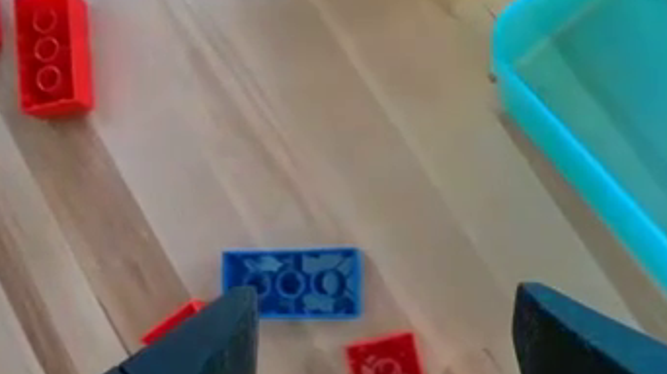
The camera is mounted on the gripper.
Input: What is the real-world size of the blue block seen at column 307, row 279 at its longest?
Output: 6.7 cm.
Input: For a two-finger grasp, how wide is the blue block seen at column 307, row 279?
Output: 3.3 cm.
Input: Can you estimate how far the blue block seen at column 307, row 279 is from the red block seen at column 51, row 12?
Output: 19.7 cm.
